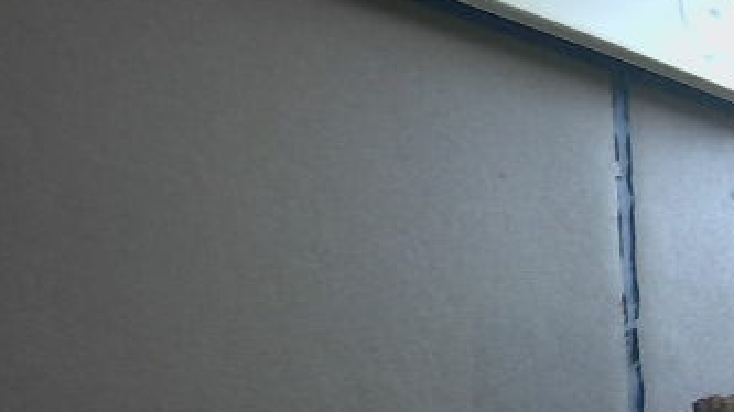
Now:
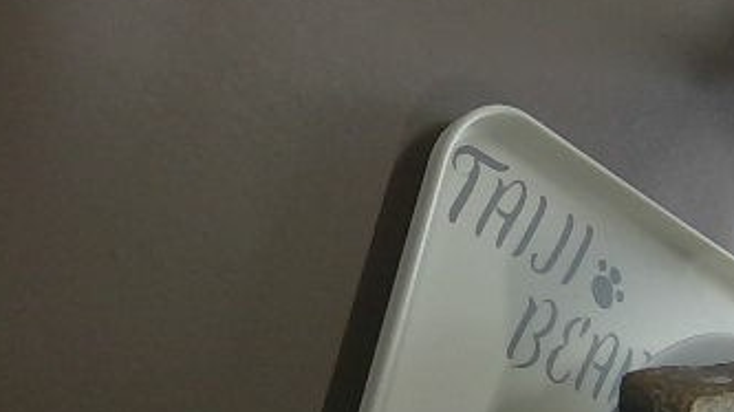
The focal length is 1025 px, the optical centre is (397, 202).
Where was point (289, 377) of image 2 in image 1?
out of view
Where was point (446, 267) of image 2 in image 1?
out of view
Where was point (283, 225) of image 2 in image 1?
out of view
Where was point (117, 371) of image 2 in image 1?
out of view
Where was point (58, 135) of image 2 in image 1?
out of view
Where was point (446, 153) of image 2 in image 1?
out of view
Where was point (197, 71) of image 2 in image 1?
out of view
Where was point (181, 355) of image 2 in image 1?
out of view
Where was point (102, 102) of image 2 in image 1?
out of view
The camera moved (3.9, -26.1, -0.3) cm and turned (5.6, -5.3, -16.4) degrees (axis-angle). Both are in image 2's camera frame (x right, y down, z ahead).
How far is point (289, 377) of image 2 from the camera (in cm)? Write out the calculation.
Match in image 1: out of view, so can't triangulate
Depth ≈ 31.5 cm
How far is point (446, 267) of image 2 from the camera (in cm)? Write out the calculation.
Match in image 1: out of view, so can't triangulate
Depth ≈ 36.0 cm
